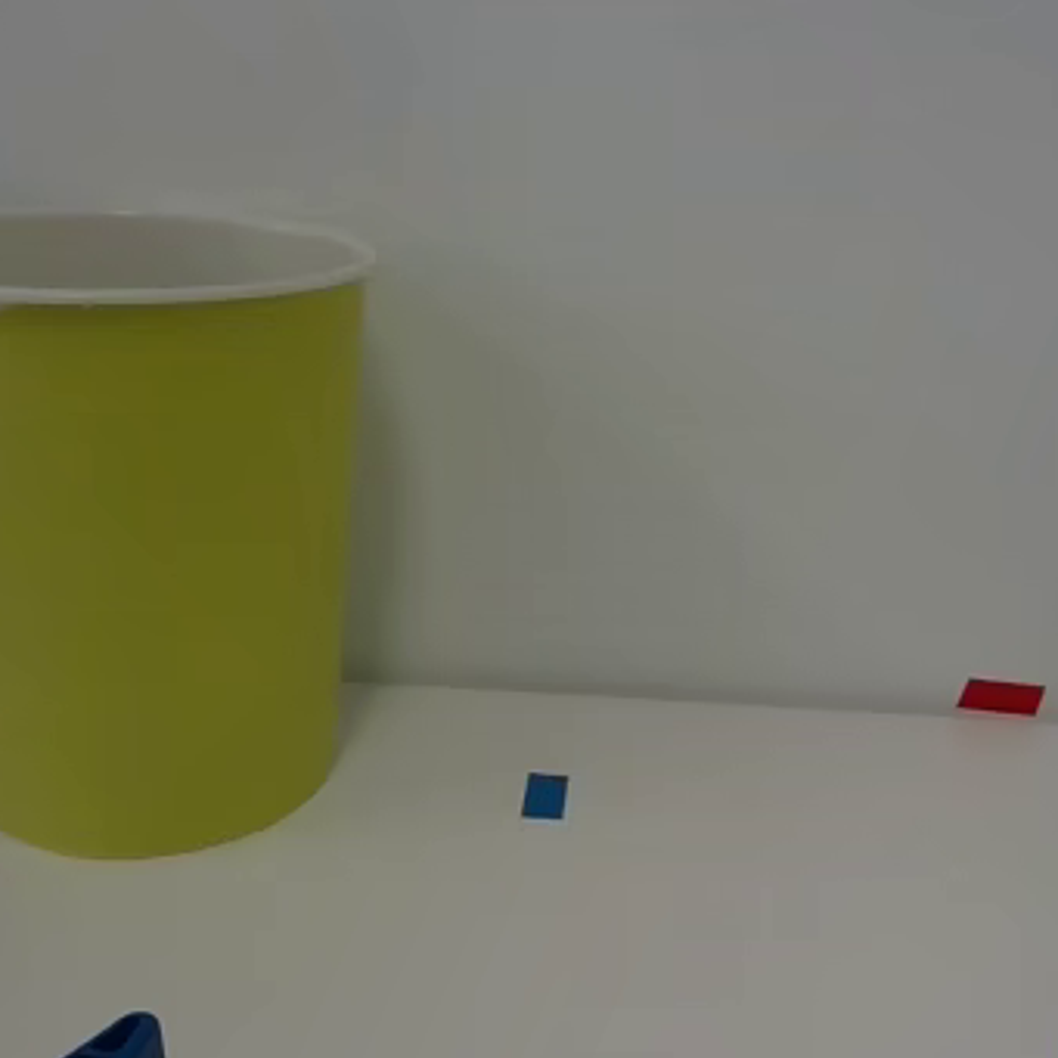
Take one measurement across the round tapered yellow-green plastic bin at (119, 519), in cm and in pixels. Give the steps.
True size ~ 28.4 cm
Edges: (124, 215), (124, 854)
Size in pixels = 854 - 215 = 639 px
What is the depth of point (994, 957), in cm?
48.4
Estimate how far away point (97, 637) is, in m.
0.446
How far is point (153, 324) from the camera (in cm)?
39.1
